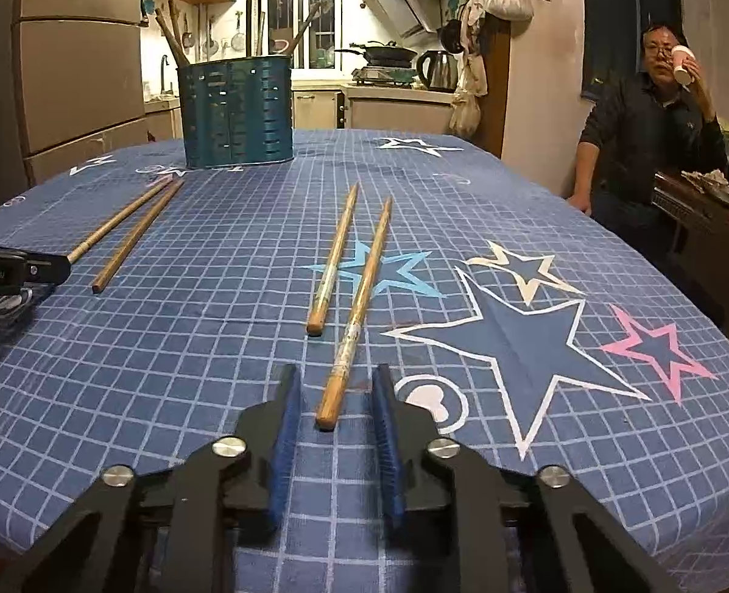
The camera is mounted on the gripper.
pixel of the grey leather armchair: Grey leather armchair not visible
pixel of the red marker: No red marker in this image
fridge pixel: (x=74, y=47)
